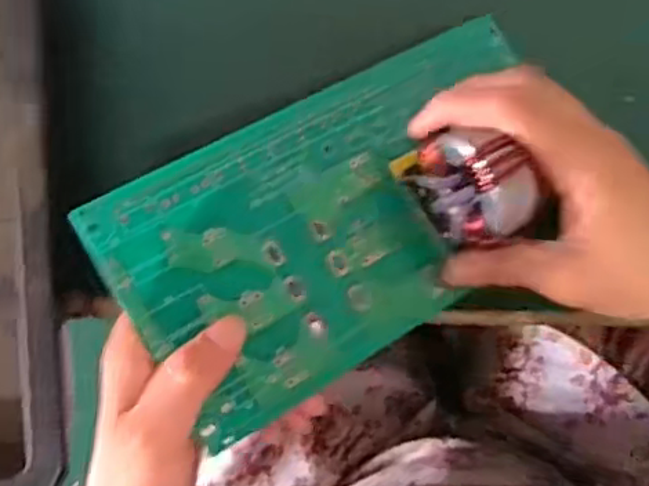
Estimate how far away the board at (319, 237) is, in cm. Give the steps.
Endpoints: (99, 277), (514, 57)
Physical span ≈ 21.1 cm
Span in the image = sqrt((514 - 99)^2 + (277 - 57)^2) = 470 px
Focal length ≈ 790 px
Distance from the camera = focal length * physical span / span in the image = 790 * 21.1 / 470 = 35.5 cm
